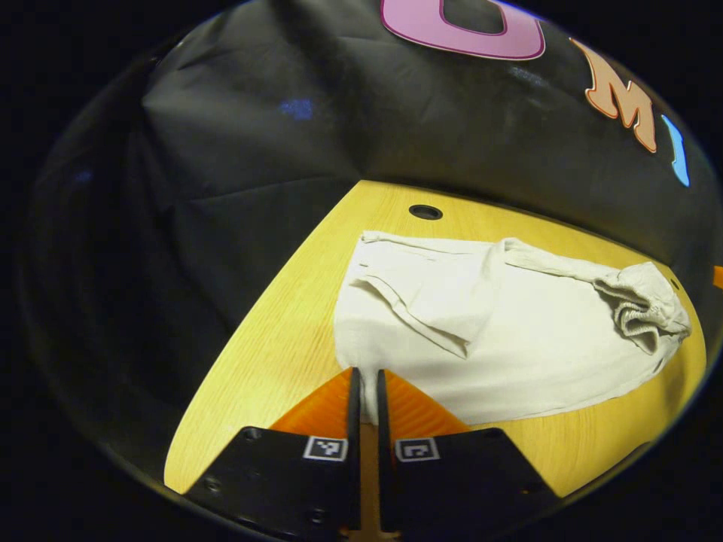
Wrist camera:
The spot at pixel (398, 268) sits 22.4 cm from the camera.
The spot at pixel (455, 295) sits 19.6 cm from the camera.
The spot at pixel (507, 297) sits 19.6 cm from the camera.
